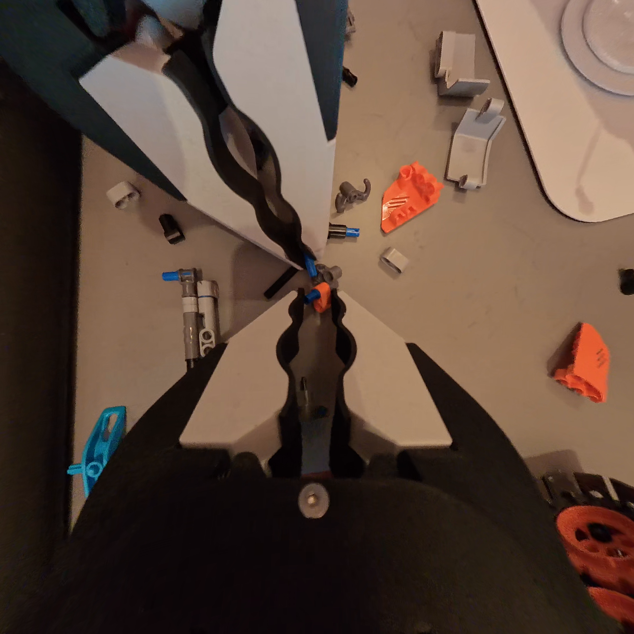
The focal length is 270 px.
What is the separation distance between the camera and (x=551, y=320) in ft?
0.528

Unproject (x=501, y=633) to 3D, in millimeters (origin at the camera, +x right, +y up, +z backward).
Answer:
(25, -43, -36)

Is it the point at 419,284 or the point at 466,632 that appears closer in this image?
the point at 466,632

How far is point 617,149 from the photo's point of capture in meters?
0.169

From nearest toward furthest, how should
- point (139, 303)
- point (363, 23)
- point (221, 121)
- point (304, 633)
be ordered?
1. point (304, 633)
2. point (221, 121)
3. point (139, 303)
4. point (363, 23)

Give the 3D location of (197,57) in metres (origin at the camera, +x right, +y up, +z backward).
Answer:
(-0.040, 0.087, -0.089)

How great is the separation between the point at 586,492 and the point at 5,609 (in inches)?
11.21

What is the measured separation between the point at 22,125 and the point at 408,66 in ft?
0.741

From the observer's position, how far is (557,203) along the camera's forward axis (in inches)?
6.48

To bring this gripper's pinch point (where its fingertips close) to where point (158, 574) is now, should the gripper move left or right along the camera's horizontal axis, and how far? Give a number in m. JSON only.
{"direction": "left", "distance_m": 0.025}

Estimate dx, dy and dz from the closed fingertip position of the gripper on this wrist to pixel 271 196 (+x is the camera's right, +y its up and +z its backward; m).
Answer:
(-0.028, 0.058, -0.009)

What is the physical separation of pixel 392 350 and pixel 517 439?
0.407ft

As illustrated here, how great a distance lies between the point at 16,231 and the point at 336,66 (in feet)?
0.558

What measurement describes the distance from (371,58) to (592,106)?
14.6cm

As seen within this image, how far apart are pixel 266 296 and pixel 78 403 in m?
0.117

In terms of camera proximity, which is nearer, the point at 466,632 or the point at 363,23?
the point at 466,632

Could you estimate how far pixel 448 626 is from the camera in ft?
0.120

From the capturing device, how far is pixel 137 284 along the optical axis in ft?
0.502

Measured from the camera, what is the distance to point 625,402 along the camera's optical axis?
15.7 cm

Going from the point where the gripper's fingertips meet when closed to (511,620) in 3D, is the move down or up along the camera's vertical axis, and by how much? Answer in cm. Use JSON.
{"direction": "down", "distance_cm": 5.7}

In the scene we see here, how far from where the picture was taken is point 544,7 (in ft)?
0.582

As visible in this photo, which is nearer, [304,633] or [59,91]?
[304,633]

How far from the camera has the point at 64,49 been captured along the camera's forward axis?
6.9cm

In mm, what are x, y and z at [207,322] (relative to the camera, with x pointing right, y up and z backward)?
(-57, -3, -138)

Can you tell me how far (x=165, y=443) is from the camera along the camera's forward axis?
0.205 feet

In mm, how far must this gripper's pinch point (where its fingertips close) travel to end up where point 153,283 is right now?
95

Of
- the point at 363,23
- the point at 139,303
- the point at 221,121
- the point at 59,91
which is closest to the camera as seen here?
the point at 59,91
